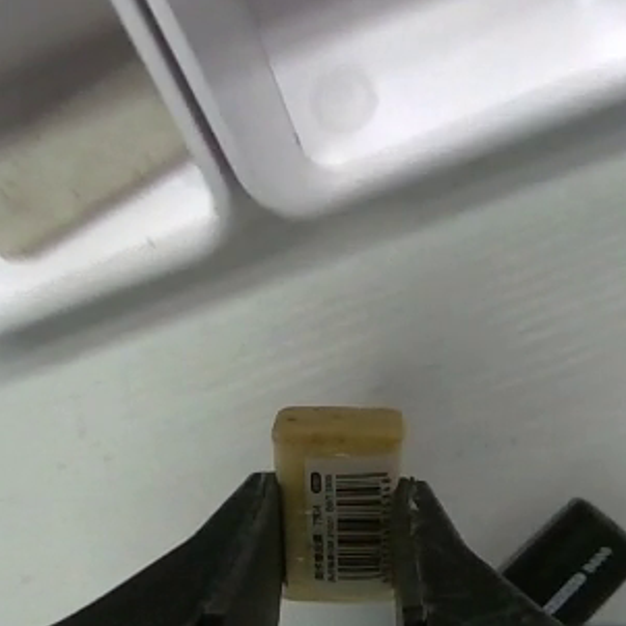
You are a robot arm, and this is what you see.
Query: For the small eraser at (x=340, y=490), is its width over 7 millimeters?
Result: Yes.
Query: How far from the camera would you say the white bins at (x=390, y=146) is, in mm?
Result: Around 182 millimeters.
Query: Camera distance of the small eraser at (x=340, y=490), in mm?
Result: Around 133 millimeters.
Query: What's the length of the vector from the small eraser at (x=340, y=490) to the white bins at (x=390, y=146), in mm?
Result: Around 87 millimeters.
